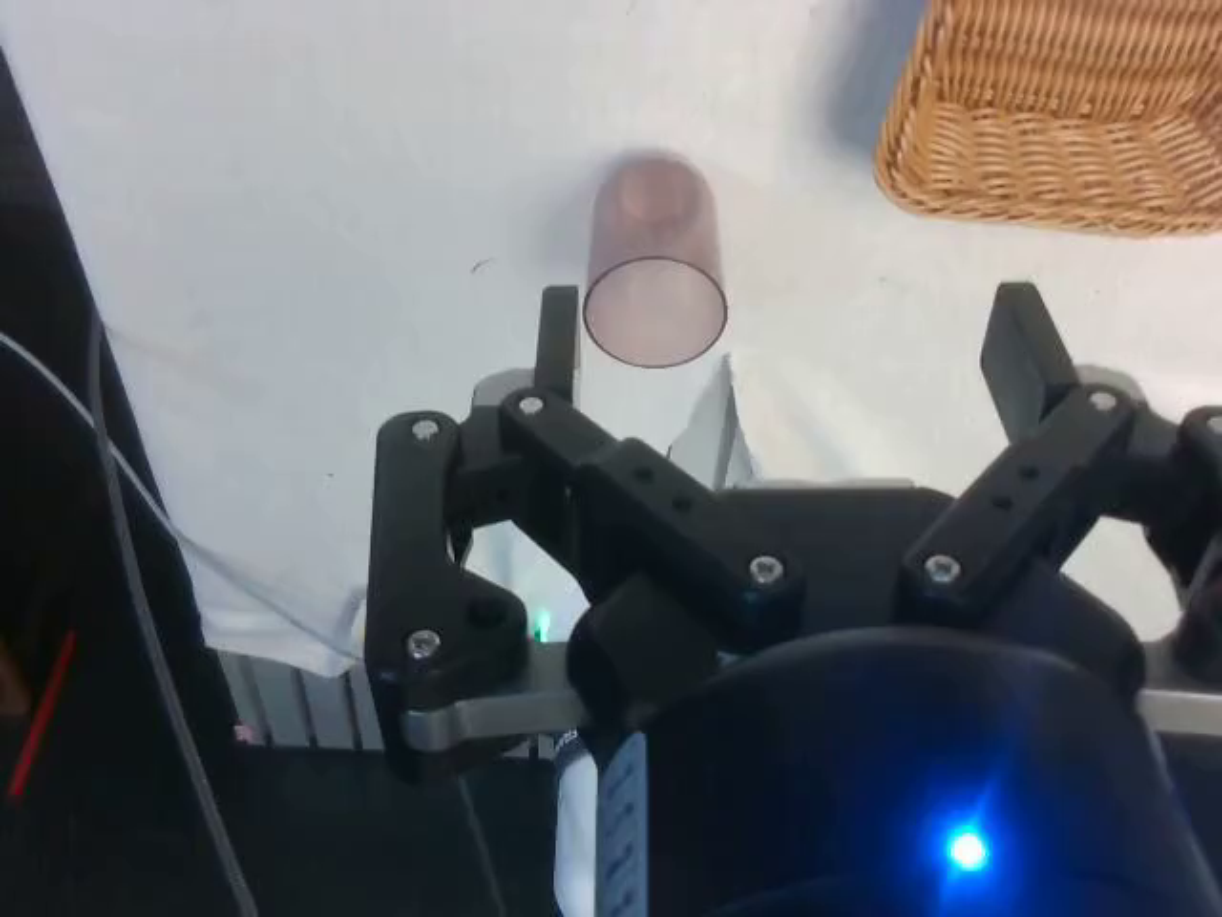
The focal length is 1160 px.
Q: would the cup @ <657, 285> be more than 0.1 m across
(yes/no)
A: no
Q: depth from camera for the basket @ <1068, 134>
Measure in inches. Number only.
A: 22.1
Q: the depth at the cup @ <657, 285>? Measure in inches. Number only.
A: 21.1
